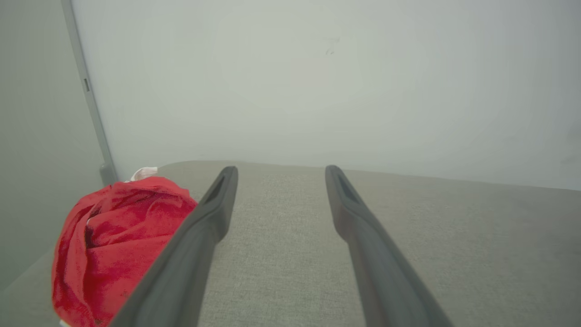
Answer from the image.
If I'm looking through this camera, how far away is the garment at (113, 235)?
9.6 inches.
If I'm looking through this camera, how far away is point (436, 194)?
16.3 inches.
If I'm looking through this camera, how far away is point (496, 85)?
21.8 inches.
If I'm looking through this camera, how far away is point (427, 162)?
25.6 inches.
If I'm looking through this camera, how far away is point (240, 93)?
24.7 inches.
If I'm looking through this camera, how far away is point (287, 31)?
21.9 inches.
